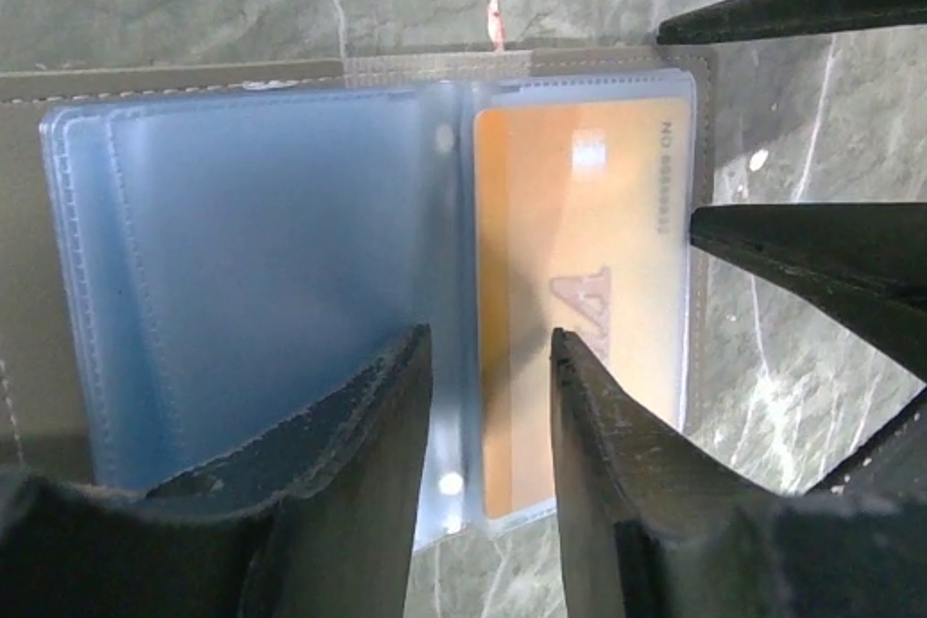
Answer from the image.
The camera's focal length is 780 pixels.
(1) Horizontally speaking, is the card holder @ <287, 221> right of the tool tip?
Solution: Nope.
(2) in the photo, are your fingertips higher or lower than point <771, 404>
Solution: Higher.
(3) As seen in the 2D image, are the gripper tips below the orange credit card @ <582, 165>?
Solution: Yep.
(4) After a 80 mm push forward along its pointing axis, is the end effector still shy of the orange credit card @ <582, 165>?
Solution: Nope.
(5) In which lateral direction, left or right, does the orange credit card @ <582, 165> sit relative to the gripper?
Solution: Right.
